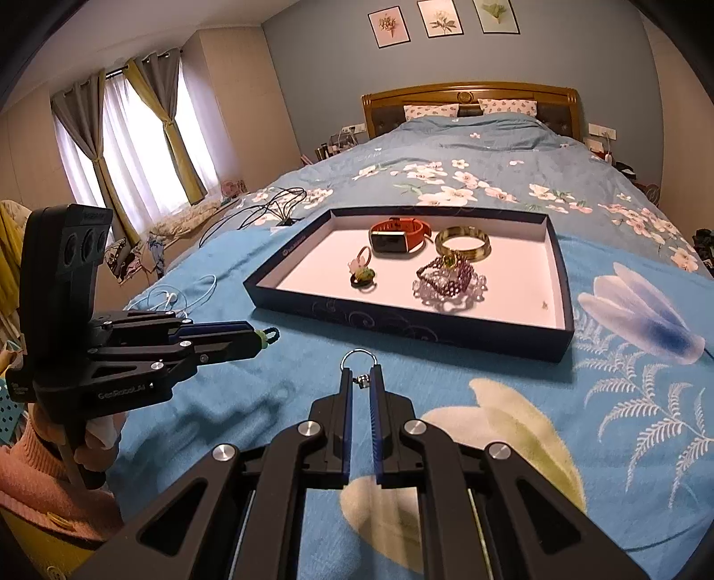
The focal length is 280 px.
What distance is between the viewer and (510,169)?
0.775 meters

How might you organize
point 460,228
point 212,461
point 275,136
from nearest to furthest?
point 212,461 < point 460,228 < point 275,136

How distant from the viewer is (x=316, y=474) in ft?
0.215

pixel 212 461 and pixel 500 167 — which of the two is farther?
pixel 500 167

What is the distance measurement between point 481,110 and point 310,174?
1394 mm

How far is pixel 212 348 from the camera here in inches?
5.65

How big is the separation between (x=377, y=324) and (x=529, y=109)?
2059 millimetres

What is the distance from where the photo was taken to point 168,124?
5.220ft

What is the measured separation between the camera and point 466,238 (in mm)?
296

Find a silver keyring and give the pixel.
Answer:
[359,357]

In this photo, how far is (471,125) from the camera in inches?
55.44

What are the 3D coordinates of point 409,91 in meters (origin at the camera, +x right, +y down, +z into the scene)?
(0.416, -1.771, 1.683)

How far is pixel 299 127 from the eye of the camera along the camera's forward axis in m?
2.444

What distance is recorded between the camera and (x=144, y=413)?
198 millimetres

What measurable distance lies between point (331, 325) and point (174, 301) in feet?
0.932

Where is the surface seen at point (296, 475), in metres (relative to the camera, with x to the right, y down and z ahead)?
(-0.016, 0.043, 0.060)

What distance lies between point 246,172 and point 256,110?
68.6cm
